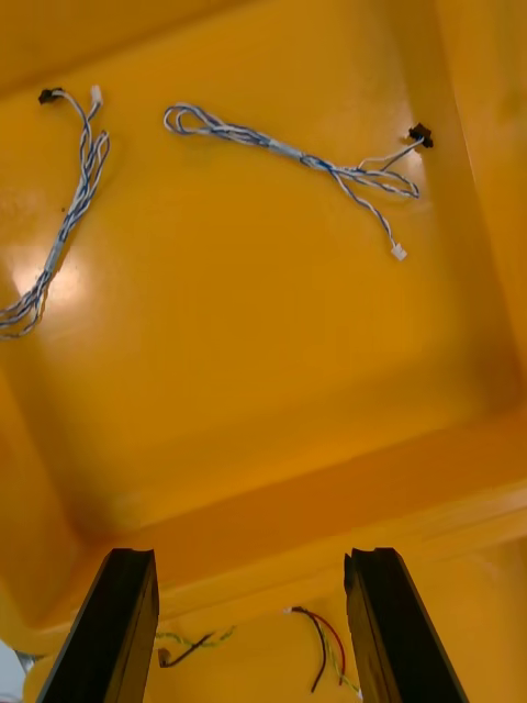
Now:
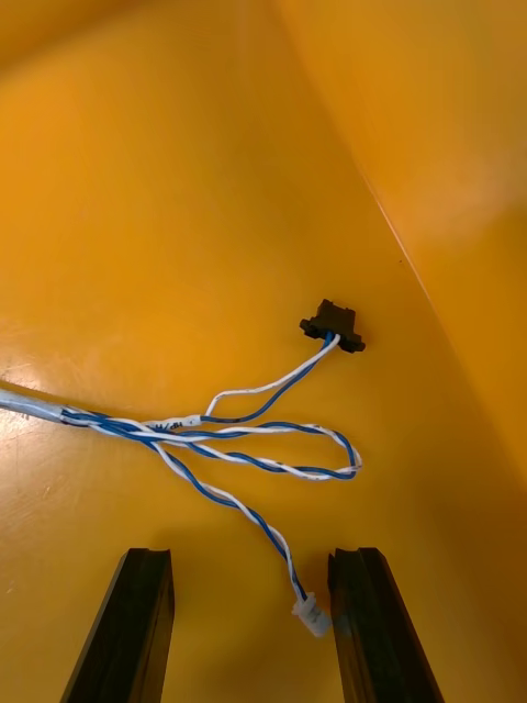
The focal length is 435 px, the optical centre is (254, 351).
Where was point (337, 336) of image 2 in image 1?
[423, 138]
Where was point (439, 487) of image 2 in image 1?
[452, 213]
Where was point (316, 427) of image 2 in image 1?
[404, 178]
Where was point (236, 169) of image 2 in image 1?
[392, 54]
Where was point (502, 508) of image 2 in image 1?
[476, 226]
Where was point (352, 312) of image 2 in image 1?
[430, 130]
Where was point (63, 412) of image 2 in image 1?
[301, 155]
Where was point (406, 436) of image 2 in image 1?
[442, 189]
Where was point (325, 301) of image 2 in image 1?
[419, 123]
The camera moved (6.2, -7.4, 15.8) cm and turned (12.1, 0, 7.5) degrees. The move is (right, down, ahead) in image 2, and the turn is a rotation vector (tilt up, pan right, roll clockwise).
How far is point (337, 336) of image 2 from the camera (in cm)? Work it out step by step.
Same point in image 1: (423, 138)
Lens distortion: small
Corrected for the turn = (423, 138) rotated by (-12.1, 0, -7.5) degrees = (388, 224)
Shift in y = 224 - 336 = -112 px
Pixels from centre = 224 - 351 = -127 px
Depth = (focal length · move down - pixels from centre · move ahead) / shift = (435 · (-7.4) - (-127) · 15.8) / (-112) = (-3219 - (-2006.6)) / (-112) = -1212.4 / (-112) = 10.8 cm
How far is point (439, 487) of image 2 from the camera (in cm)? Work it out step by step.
Same point in image 1: (452, 213)
Lens distortion: small
Corrected for the turn = (452, 213) rotated by (-12.1, 0, -7.5) degrees = (430, 286)
Shift in y = 286 - 487 = -201 px
Pixels from centre = 286 - 351 = -65 px
Depth = (focal length · move down - pixels from centre · move ahead) / shift = (435 · (-7.4) - (-65) · 15.8) / (-201) = (-3219 - (-1027)) / (-201) = -2192 / (-201) = 10.9 cm
